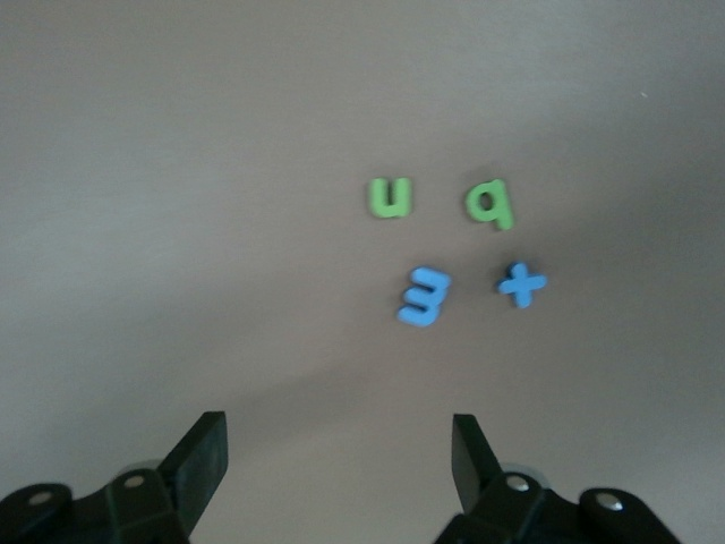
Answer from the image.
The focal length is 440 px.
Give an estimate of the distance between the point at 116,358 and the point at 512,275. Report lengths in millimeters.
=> 273 mm
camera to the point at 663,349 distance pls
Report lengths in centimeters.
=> 30.4 cm
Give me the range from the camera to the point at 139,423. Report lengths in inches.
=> 12.2 in
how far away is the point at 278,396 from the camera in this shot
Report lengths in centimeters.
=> 30.7 cm
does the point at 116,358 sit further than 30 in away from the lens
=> No
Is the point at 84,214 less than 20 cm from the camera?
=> No
